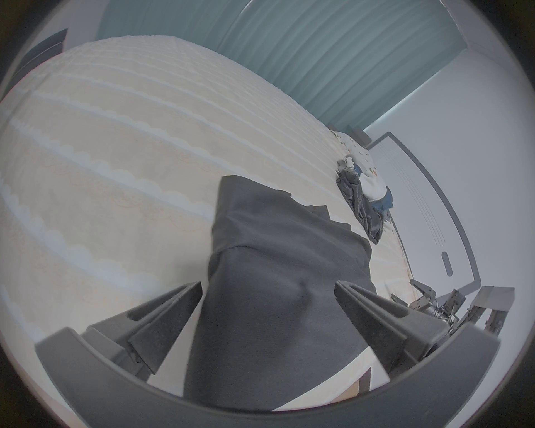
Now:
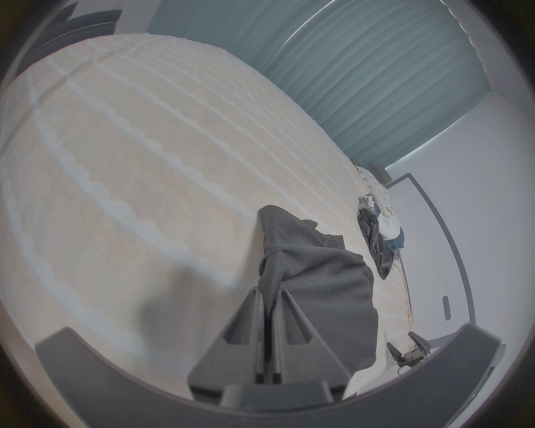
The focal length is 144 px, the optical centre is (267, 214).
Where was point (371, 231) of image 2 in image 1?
[353, 193]
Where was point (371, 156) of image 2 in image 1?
[348, 120]
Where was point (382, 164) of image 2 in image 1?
[360, 126]
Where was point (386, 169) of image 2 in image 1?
[365, 130]
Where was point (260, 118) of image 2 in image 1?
[202, 90]
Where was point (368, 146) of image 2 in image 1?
[343, 109]
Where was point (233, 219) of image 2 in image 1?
[149, 205]
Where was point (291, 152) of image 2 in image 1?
[241, 119]
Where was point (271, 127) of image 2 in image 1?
[216, 97]
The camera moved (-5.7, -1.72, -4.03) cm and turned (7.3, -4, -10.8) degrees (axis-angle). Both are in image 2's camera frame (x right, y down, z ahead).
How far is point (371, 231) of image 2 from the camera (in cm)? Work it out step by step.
In image 1: (353, 193)
Lens distortion: too large to triangulate
Estimated depth ≈ 42.4 cm
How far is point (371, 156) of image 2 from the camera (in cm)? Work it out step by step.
In image 1: (348, 120)
Lens distortion: too large to triangulate
Estimated depth ≈ 138.1 cm
